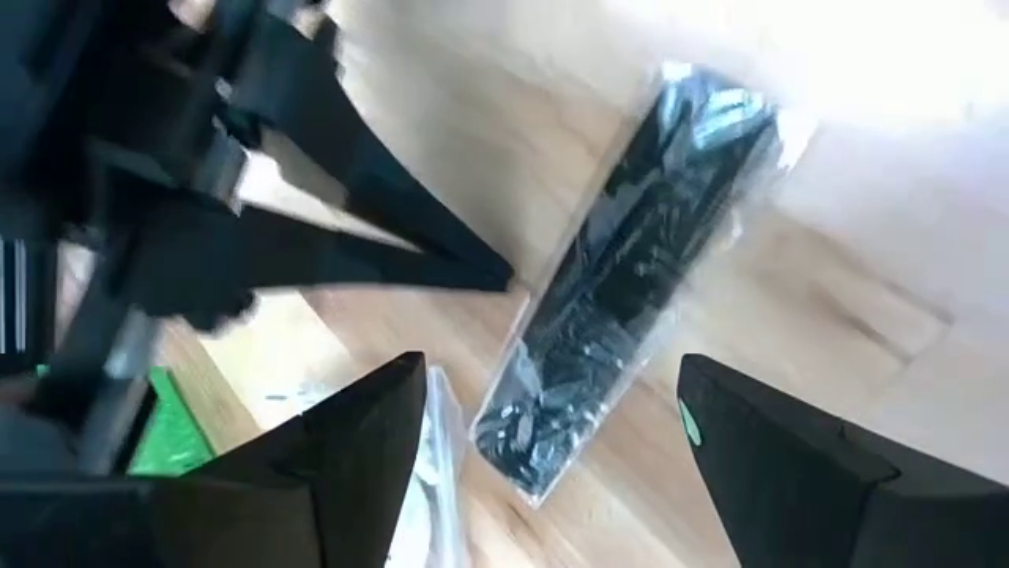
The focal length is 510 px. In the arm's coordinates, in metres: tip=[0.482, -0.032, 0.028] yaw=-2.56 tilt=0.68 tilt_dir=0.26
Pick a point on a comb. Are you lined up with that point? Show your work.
Comb: pixel (632, 270)
Where the gripper would land if lowered vertically: (626, 338)
Offset right in the picture ≈ 0.001 m
Offset up in the picture ≈ 0.018 m
Picture right, in the arm's axes = (cos(yaw), sin(yaw)) = (cos(-2.56), sin(-2.56)) = (-0.836, -0.549)
Picture up, in the arm's axes = (-sin(yaw), cos(yaw)) = (0.549, -0.836)
Move = offset right × picture right + offset up × picture up = 0.001 × (-0.836, -0.549) + 0.018 × (0.549, -0.836) = (0.009, -0.016) m
New position = tip + move = (0.482, -0.032) + (0.009, -0.016) = (0.491, -0.048) m
Length of the move = √(0.009² + (-0.016)²) = 0.018 m
Lined up (within 0.02 m)? 0.018 < 0.02, so yes
